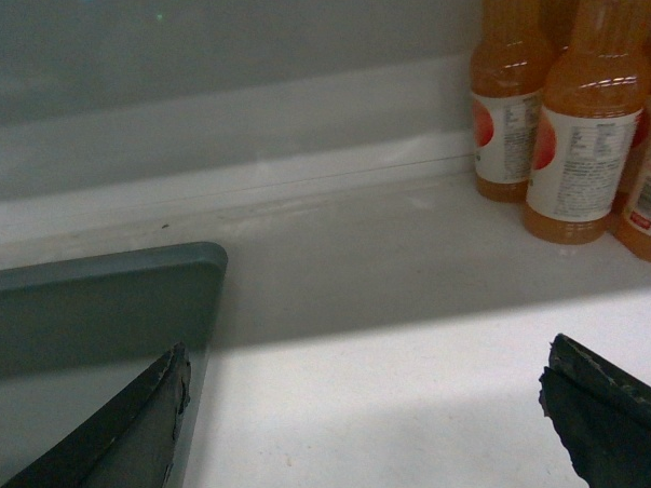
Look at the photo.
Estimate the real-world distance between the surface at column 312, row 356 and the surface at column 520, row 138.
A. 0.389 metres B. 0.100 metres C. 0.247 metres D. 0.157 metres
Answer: C.
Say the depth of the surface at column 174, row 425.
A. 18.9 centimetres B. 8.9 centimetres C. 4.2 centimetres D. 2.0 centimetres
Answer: B.
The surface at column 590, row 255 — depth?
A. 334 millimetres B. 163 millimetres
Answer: A.
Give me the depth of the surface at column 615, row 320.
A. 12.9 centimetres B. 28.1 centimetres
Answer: B.
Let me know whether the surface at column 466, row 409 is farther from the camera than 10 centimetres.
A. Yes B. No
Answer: A.
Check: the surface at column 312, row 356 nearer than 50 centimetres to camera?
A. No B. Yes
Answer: B.
